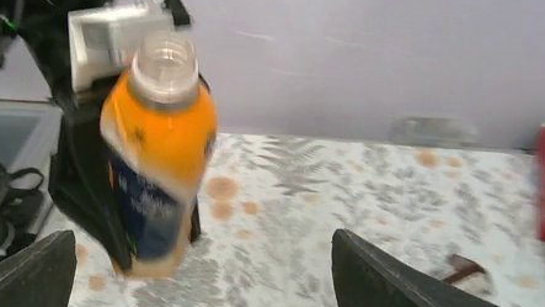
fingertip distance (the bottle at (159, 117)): 3.7 in
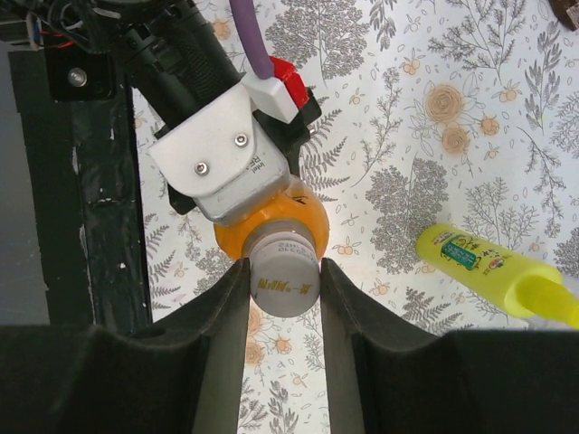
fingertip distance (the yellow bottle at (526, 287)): 6.8 in
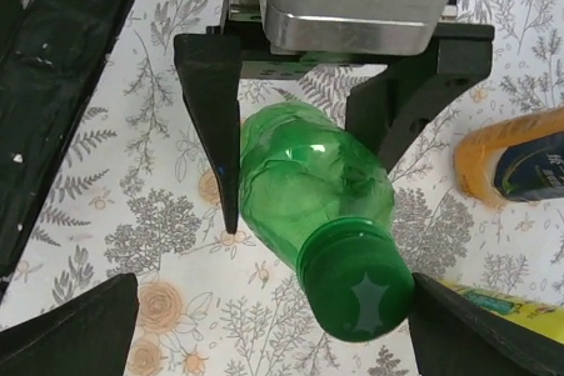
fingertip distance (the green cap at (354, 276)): 1.1 in
